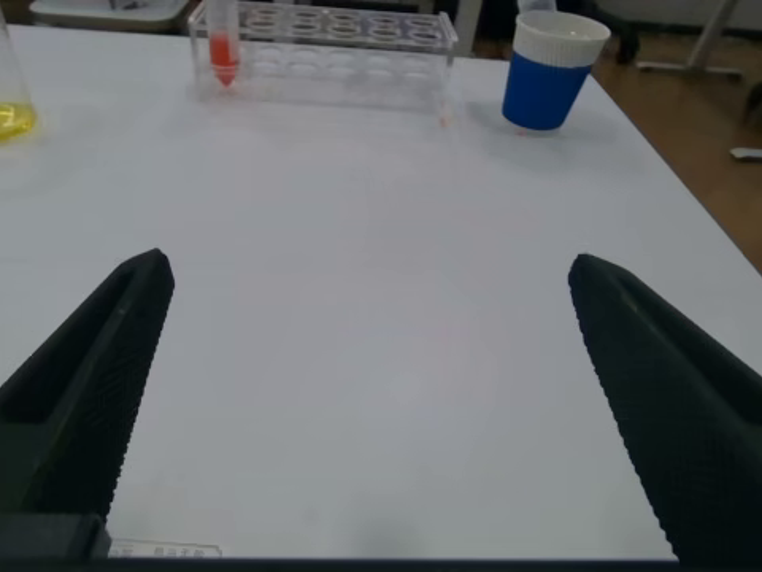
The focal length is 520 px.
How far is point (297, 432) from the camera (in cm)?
25.3
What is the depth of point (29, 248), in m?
0.336
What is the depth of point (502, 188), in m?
0.423
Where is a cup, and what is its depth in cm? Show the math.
Position in the image: (561, 38)
Opposite edges: (511, 65), (584, 76)
Span in pixels = √((584 - 511)² + (76 - 65)²) = 74 px
Actual span ≈ 6.3 cm
Distance = focal length · actual span / span in pixels = 520 · 6.3 / 74 = 44.3 cm
